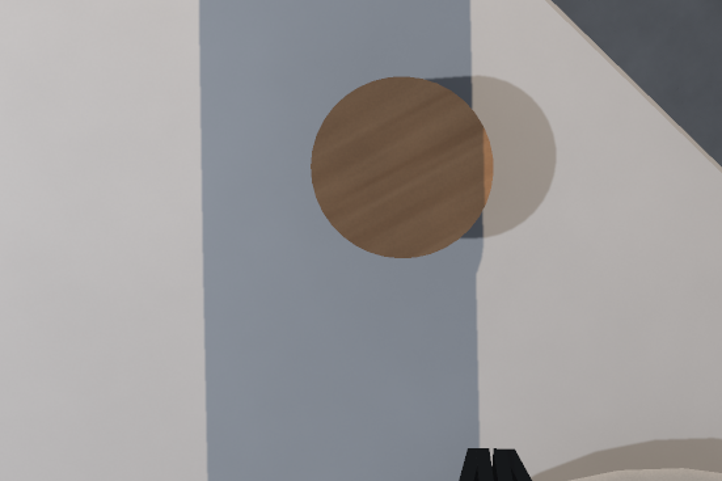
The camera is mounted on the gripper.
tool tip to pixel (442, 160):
0.108m
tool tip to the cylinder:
0.108m
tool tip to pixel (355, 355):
0.138m
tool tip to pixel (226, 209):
0.152m
